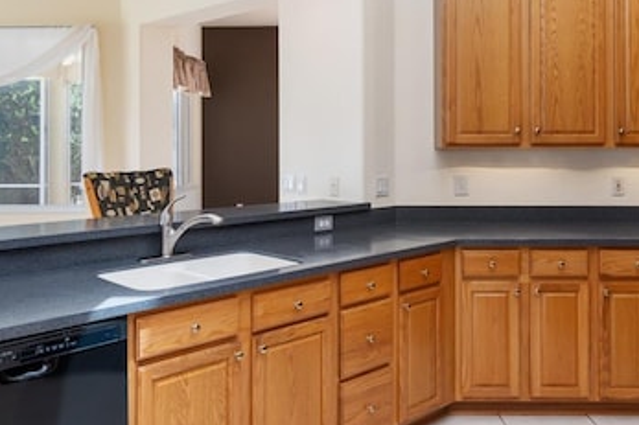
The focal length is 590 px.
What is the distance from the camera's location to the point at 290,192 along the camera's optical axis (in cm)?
366

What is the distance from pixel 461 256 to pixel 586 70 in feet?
4.01

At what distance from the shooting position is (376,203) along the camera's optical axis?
3.37 meters

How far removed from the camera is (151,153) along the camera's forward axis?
512cm

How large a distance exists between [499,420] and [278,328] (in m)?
1.43

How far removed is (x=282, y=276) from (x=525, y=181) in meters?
1.90

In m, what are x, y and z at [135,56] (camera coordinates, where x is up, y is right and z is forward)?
(1.36, -1.59, 4.96)

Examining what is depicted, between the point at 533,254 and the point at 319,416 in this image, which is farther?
the point at 533,254

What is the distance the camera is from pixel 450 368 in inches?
118

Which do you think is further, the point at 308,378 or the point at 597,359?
the point at 597,359

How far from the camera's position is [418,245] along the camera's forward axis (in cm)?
276

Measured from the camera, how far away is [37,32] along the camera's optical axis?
4938 mm

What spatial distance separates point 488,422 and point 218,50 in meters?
5.17

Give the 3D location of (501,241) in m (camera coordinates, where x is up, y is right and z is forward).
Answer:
(-0.13, 0.90, 2.92)

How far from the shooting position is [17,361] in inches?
63.0

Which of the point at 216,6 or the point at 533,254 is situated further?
the point at 216,6

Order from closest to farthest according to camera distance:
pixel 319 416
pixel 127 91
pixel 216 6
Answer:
pixel 319 416 < pixel 216 6 < pixel 127 91

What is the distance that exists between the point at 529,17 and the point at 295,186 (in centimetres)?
165

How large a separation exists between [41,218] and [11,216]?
0.83 ft

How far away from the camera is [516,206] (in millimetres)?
3484

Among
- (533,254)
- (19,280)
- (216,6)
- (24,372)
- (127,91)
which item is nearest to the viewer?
(24,372)

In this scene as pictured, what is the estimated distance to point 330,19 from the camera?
3.33m

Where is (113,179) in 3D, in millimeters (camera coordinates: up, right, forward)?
(208, -1228, 3512)
